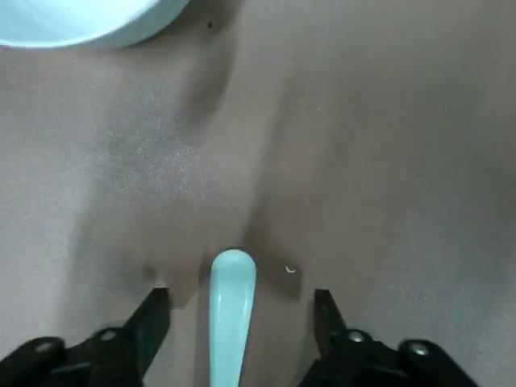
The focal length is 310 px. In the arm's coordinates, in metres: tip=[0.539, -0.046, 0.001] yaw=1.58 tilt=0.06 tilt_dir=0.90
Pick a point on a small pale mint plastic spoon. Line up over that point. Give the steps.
Small pale mint plastic spoon: at (232, 310)
Spot straight below the gripper: (242, 299)
Gap right in the picture ≈ -0.005 m
Gap up in the picture ≈ -0.002 m
Picture right, in the arm's axes = (cos(yaw), sin(yaw)) = (cos(1.58), sin(1.58)) = (-0.009, 1.000)
Picture up, in the arm's axes = (-sin(yaw), cos(yaw)) = (-1.000, -0.009)
Move = gap right · picture right + gap up · picture up = -0.005 · (-0.009, 1.000) + (-0.002) · (-1.000, -0.009) = (0.002, -0.005) m
New position = tip + move = (0.539, -0.046) + (0.002, -0.005) = (0.541, -0.051) m
Distance to move = √(0.002² + (-0.005)²) = 0.005 m
Lined up to begin with (within 0.02 m)? 0.005 < 0.02, so yes
